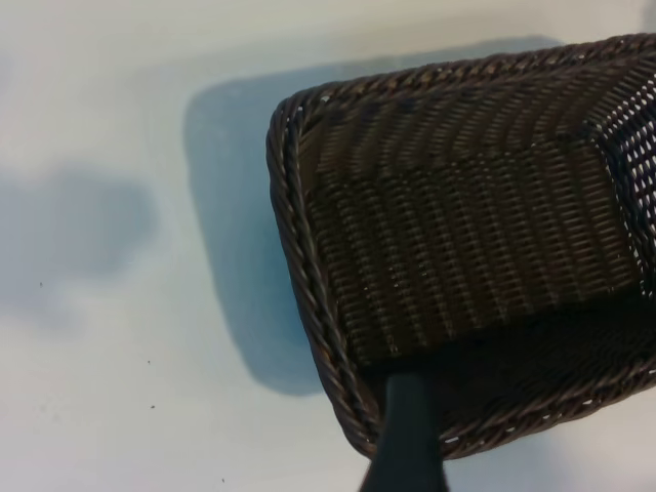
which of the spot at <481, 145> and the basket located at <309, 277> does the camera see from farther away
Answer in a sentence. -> The spot at <481, 145> sits farther back.
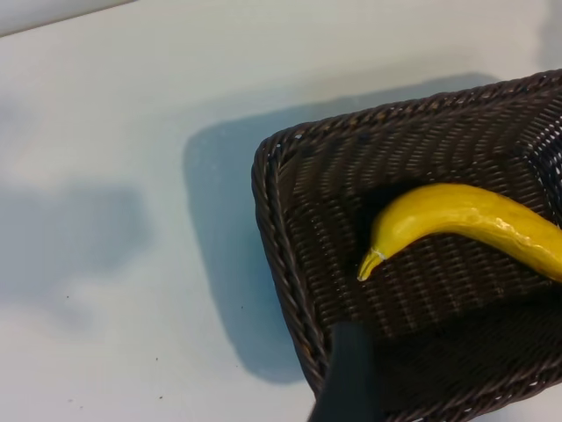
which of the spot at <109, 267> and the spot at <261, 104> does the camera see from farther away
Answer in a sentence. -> The spot at <261, 104> sits farther back.
